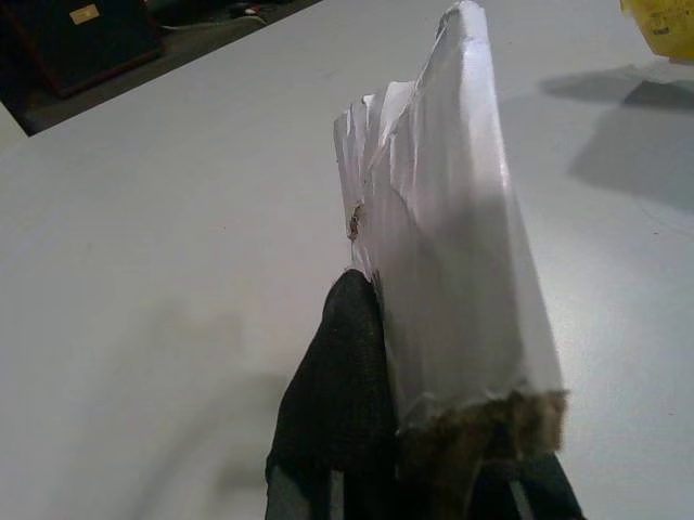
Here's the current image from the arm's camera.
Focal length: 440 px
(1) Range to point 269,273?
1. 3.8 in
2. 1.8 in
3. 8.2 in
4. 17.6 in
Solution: 3
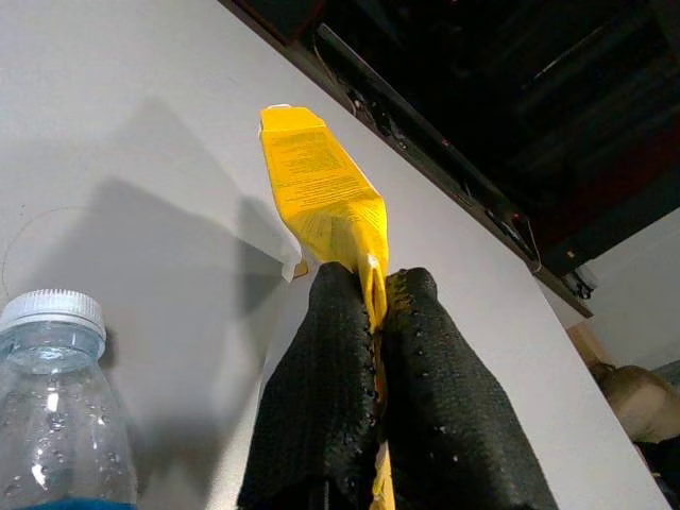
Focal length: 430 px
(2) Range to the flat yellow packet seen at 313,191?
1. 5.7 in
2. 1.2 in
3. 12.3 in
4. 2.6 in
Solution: 1
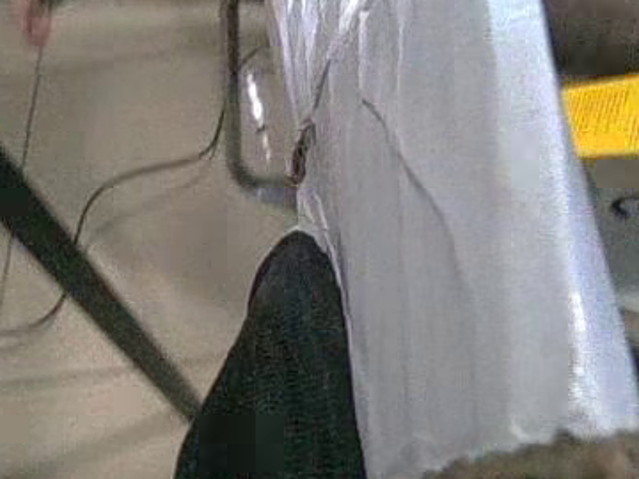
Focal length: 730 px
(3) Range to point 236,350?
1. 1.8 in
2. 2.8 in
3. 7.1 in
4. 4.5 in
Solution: 2
